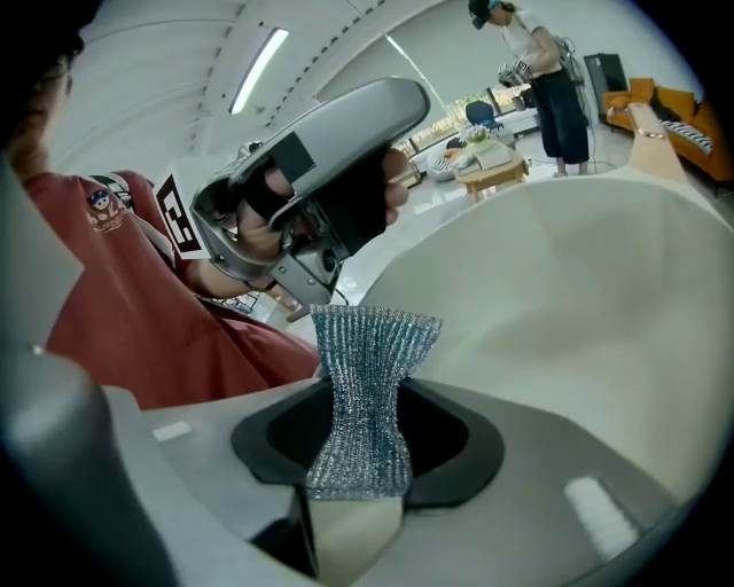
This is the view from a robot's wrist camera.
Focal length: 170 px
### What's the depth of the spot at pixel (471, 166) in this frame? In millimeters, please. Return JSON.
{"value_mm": 931}

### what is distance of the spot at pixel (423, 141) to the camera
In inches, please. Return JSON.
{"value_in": 97.1}

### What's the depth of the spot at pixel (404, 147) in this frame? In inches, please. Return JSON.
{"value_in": 103.9}

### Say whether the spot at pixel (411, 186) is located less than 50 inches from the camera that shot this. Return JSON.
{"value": false}

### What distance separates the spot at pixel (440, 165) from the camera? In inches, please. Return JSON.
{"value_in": 82.4}

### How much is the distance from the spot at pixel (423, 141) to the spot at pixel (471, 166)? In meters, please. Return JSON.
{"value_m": 2.460}

